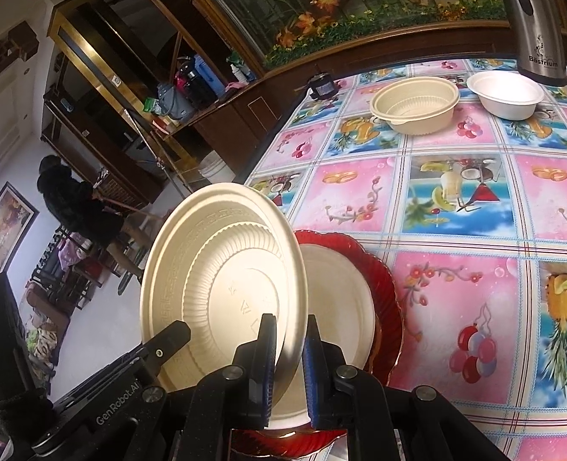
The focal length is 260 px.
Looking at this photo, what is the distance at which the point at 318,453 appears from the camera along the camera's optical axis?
0.493ft

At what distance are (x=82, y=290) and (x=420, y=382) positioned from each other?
4.215 meters

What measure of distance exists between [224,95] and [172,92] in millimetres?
444

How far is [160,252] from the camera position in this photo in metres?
0.183

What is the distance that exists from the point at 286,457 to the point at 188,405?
11.4 centimetres

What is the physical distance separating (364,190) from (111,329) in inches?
105.97

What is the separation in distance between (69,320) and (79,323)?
25.17 inches

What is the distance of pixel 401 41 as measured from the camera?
0.911 metres

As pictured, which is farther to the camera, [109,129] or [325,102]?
[109,129]

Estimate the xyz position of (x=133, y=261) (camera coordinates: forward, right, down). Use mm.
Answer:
(2607, -1689, 316)

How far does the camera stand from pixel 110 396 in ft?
0.253

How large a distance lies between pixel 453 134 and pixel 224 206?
326mm

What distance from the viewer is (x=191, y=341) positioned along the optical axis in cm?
17.5

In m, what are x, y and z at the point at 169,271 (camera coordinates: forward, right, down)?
(0.186, -0.087, 0.030)

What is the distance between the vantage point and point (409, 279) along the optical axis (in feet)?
0.705

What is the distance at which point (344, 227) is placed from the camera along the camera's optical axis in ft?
0.973

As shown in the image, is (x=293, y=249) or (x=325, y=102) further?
(x=325, y=102)

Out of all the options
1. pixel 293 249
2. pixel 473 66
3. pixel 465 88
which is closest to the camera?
pixel 293 249

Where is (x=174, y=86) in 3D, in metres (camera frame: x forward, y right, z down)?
(1.604, -0.790, -1.073)

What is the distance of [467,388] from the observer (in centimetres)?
12.9

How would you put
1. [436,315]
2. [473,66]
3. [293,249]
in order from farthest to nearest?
[473,66]
[436,315]
[293,249]

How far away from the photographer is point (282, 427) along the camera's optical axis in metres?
0.130

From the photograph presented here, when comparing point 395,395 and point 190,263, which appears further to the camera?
point 190,263
